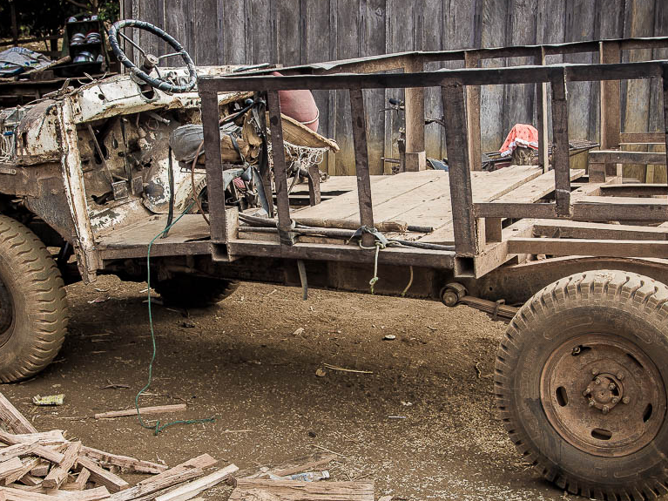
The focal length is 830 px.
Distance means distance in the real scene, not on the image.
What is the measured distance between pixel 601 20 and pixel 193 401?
5241 millimetres

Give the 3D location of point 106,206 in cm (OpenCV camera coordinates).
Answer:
(-147, -29, 540)

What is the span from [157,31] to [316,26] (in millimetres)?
3725

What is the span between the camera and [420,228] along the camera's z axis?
422 cm

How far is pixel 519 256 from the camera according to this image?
4357 mm

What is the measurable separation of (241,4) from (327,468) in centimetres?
625

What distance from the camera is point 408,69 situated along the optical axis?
5676mm

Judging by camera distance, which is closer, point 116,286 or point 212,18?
point 116,286

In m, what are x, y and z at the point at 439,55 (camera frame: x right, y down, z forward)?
(0.71, -1.31, 5.61)

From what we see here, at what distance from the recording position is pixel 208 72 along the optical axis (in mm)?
5810

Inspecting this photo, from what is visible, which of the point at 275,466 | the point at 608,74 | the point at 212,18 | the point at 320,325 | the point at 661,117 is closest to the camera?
the point at 608,74

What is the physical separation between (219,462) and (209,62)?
6.00 meters

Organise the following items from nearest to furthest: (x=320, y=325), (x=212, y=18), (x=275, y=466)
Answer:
(x=275, y=466), (x=320, y=325), (x=212, y=18)

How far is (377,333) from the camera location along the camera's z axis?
6.22 m

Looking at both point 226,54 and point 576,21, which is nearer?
point 576,21

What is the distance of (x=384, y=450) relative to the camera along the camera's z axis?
432cm

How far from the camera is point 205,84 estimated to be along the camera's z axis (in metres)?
4.21

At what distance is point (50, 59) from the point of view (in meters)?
15.3

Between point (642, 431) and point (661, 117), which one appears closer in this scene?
point (642, 431)

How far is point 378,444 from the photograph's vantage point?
14.4 feet

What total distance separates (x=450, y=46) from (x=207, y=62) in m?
2.76

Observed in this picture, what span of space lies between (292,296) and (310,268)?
2.82 metres

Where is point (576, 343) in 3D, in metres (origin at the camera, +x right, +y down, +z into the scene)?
(1.05, 0.40, 3.62)
